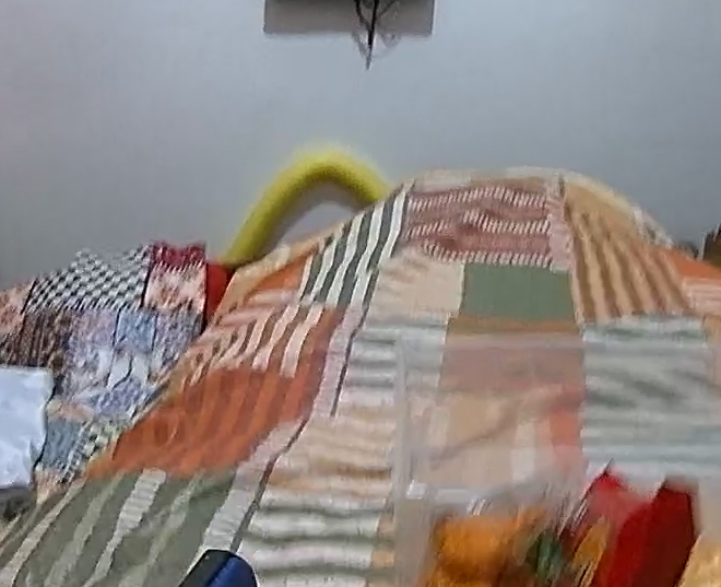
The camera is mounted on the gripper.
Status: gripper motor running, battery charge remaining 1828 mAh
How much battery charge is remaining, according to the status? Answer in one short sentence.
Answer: The remaining battery charge is 1828 mAh.
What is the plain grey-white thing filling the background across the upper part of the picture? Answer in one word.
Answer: Wall
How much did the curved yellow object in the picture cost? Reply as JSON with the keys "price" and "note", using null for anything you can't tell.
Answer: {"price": null, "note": "The price can't be told from the photo."}
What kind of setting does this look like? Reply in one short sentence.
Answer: It looks like an indoor room with patchwork fabric spread over something.
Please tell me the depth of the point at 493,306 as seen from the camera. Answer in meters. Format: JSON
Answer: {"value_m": 0.620}
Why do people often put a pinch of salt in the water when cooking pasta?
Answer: To season the pasta
